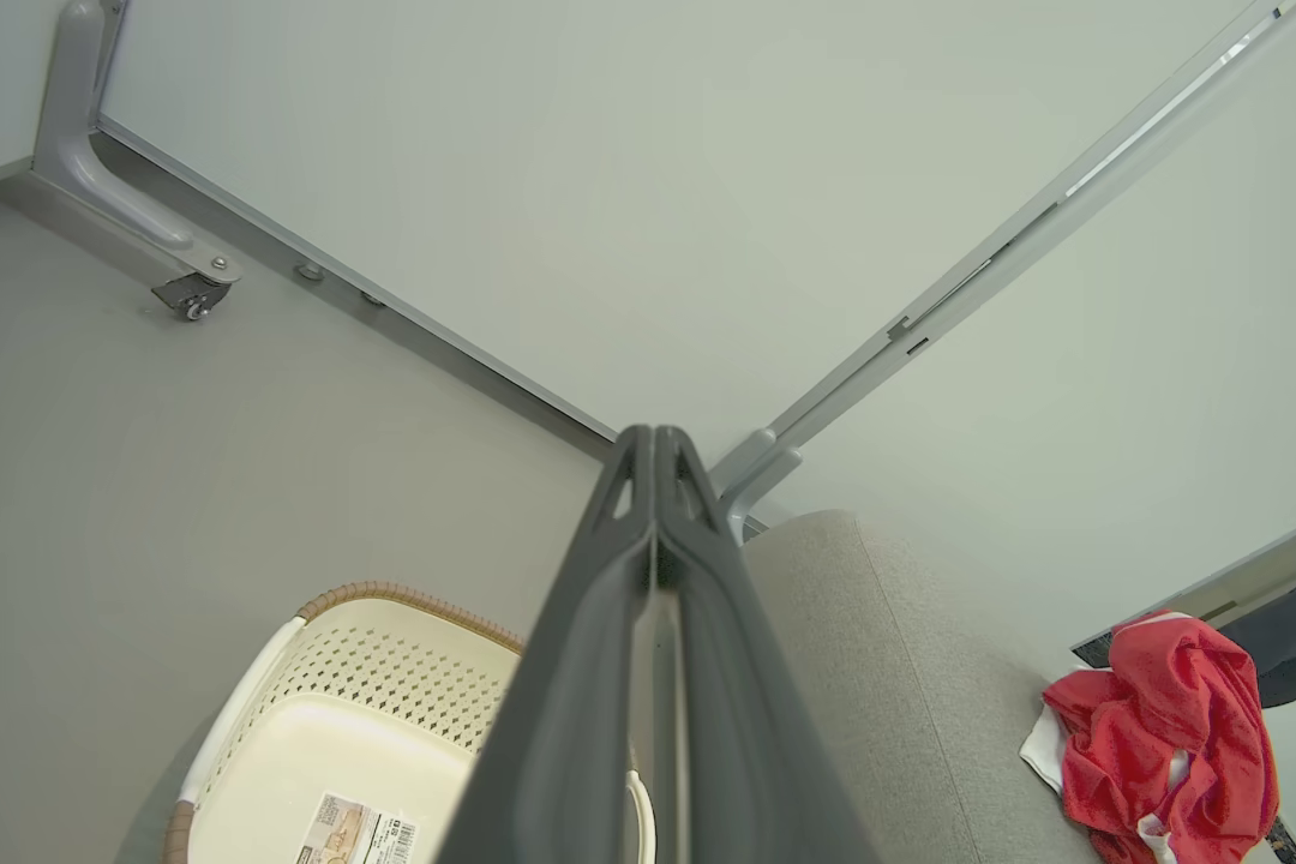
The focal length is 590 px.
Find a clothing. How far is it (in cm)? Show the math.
Location: (1169, 749)
Edge pixels: (1061, 768), (1263, 725)
Apparent size = sqrt((1263 - 1061)^2 + (768 - 725)^2) = 207 px
Real size ≈ 17.0 cm
Depth = focal length * real size / apparent size = 590 * 17.0 / 207 = 48.5 cm
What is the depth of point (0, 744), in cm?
35.5
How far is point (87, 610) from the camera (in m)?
0.433
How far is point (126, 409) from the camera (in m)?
0.548
